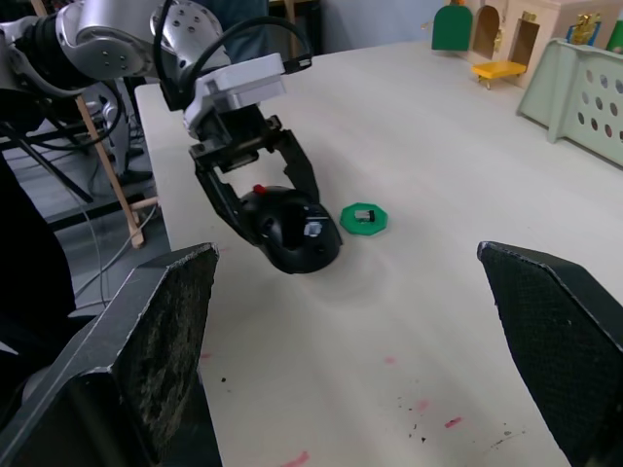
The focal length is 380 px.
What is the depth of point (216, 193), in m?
0.29
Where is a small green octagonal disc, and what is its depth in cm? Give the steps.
Position in the image: (362, 218)
Endpoints: (340, 216), (387, 222)
Span in the image = √((387 − 340)² + (222 − 216)²) = 47 px
Real span ≈ 4.6 cm
Distance from the camera = focal length × real span ÷ span in the image = 380 × 4.6 ÷ 47 = 37.2 cm
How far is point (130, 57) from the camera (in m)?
0.30
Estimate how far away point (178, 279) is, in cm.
7.6
